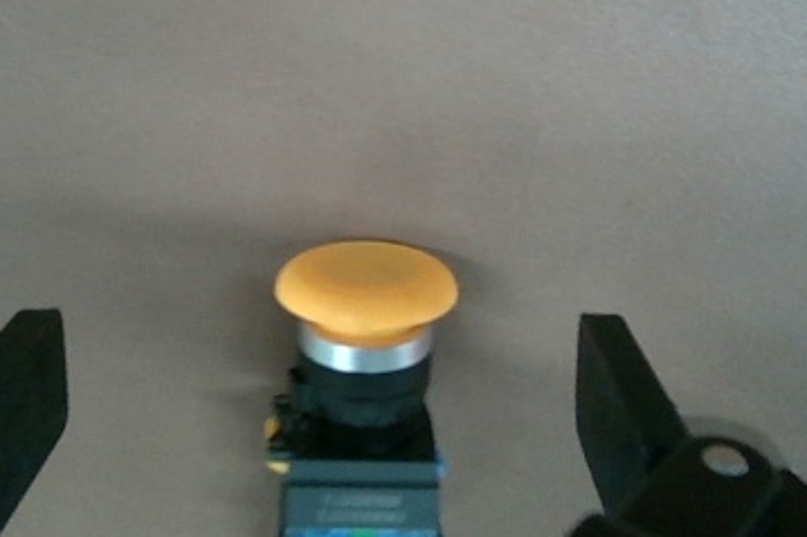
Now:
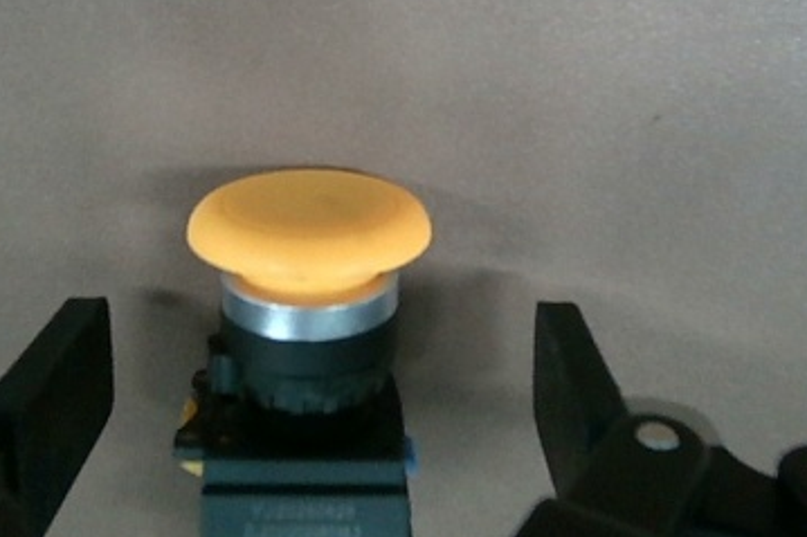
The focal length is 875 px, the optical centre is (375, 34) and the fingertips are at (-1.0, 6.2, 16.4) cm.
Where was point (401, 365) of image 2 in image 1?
[432, 390]
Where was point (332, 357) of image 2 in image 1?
[384, 384]
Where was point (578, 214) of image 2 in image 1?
[569, 276]
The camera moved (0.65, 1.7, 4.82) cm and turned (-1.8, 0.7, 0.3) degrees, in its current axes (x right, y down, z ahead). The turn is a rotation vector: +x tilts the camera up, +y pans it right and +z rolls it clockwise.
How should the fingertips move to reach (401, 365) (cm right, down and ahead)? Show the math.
In image 1: (432, 390)
Lens distortion: small
Corrected for the turn = (432, 390) rotated by (1.8, -0.7, -0.3) degrees = (422, 358)
Parallax in x = 422 - 401 = 21 px
Pixels from centre = 422 - 375 = 47 px
Depth = (focal length * move right - pixels from centre * move ahead) / parallax = (875 * 0.65 - 47 * 4.82) / 21 = (568.75 - 226.54) / 21 = 342.21 / 21 = 16.3 cm
Right of the camera = (x - centre x) * depth / focal length = (401 - 375) * 16.3 / 875 = 0.5 cm
Down from the camera = (y - centre y) * depth / focal length = (365 - 34) * 16.3 / 875 = 6.2 cm
From the fingertips = (right, down, depth) - fingertips = (0.5, 6.2, 16.3) - (-1.0, 6.2, 16.4) = (1.5, 0.0, -0.1) cm
Is that point where the fingertips would close? yes
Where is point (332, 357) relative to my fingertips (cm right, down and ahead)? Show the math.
In image 1: (384, 384)
Lens distortion: small
Corrected for the turn = (384, 384) rotated by (1.8, -0.7, -0.3) degrees = (375, 352)
Parallax in x = 375 - 332 = 43 px
Pixels from centre = 375 - 375 = 0 px
Depth = (focal length * move right - pixels from centre * move ahead) / parallax = (875 * 0.65 - 0 * 4.82) / 43 = (568.75 - 0) / 43 = 568.75 / 43 = 13.2 cm
Right of the camera = (x - centre x) * depth / focal length = (332 - 375) * 13.2 / 875 = -0.6 cm
Down from the camera = (y - centre y) * depth / focal length = (357 - 34) * 13.2 / 875 = 4.9 cm
From the fingertips = (right, down, depth) - fingertips = (-0.6, 4.9, 13.2) - (-1.0, 6.2, 16.4) = (0.4, -1.3, -3.2) cm
Is that point where the fingertips would close? maybe
